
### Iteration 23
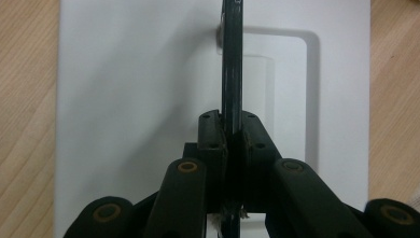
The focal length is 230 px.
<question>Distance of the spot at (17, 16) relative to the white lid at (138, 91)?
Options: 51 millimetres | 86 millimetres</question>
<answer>86 millimetres</answer>

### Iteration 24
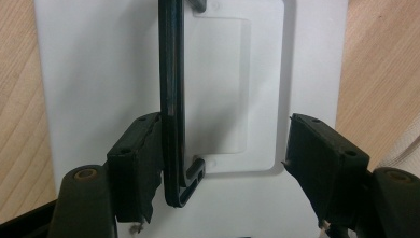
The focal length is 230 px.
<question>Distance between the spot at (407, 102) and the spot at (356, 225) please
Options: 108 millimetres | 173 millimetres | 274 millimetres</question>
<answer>173 millimetres</answer>
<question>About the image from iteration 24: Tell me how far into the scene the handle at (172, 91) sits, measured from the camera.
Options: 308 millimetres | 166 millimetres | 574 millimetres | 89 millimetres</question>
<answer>89 millimetres</answer>
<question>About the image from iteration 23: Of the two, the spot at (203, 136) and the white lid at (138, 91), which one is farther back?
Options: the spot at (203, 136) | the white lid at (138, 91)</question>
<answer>the white lid at (138, 91)</answer>

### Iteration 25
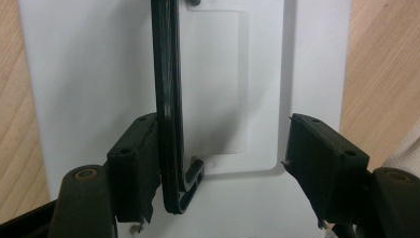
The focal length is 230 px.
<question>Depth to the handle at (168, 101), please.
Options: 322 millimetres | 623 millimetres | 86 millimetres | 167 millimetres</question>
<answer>86 millimetres</answer>
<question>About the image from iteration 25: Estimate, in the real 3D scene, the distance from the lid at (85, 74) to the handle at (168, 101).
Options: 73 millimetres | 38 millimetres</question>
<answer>73 millimetres</answer>

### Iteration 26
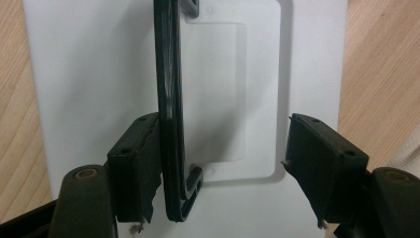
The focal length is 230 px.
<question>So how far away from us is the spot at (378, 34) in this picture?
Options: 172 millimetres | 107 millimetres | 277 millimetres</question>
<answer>172 millimetres</answer>
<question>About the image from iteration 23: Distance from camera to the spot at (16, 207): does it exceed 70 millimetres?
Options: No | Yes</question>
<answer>Yes</answer>

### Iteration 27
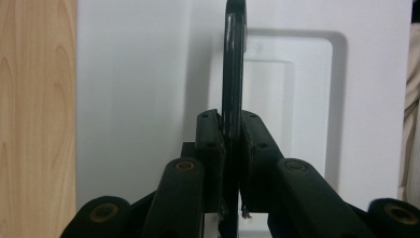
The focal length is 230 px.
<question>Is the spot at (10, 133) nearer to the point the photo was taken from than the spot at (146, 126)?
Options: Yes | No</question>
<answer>No</answer>

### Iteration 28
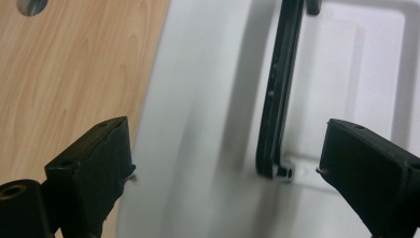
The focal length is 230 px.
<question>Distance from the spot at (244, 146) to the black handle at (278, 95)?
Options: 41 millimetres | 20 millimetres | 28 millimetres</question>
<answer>41 millimetres</answer>
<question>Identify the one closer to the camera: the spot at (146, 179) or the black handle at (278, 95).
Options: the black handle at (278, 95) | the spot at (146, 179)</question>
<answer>the black handle at (278, 95)</answer>
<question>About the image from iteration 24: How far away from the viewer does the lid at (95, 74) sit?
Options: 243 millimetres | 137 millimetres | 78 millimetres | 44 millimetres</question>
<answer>137 millimetres</answer>
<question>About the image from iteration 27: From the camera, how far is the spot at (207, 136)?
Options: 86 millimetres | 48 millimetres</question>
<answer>86 millimetres</answer>
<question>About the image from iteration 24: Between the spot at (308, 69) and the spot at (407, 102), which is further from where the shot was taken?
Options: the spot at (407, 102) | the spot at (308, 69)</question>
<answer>the spot at (407, 102)</answer>
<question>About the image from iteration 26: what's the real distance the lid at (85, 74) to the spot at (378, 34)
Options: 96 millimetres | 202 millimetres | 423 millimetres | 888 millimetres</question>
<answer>202 millimetres</answer>
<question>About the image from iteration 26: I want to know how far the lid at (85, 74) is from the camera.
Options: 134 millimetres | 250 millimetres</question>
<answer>134 millimetres</answer>
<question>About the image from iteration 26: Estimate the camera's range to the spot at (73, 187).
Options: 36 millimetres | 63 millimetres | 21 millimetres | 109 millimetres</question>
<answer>63 millimetres</answer>
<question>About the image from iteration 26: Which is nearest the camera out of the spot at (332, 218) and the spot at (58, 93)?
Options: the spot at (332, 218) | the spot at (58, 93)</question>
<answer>the spot at (332, 218)</answer>
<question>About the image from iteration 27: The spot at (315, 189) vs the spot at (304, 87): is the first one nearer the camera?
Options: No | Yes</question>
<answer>Yes</answer>
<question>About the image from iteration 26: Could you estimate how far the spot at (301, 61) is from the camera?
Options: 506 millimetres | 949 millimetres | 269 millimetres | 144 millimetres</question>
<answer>144 millimetres</answer>
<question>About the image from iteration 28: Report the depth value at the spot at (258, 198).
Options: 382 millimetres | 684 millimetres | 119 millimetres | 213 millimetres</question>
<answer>119 millimetres</answer>
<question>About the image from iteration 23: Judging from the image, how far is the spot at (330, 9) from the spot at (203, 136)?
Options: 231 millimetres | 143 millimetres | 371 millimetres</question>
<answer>143 millimetres</answer>
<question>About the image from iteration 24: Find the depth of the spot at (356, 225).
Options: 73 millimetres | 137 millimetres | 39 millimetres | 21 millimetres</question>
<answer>73 millimetres</answer>
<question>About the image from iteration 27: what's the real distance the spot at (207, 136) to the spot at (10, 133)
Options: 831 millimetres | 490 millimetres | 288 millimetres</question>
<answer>288 millimetres</answer>
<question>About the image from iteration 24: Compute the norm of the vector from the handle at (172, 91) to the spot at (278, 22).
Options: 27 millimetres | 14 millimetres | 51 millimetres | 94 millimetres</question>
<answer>94 millimetres</answer>
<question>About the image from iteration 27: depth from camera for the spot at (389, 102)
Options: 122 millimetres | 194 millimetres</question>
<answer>122 millimetres</answer>
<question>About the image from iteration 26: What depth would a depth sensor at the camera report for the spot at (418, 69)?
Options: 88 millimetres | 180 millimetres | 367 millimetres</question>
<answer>180 millimetres</answer>
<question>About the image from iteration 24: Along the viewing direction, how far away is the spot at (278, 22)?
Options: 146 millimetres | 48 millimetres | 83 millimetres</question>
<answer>146 millimetres</answer>
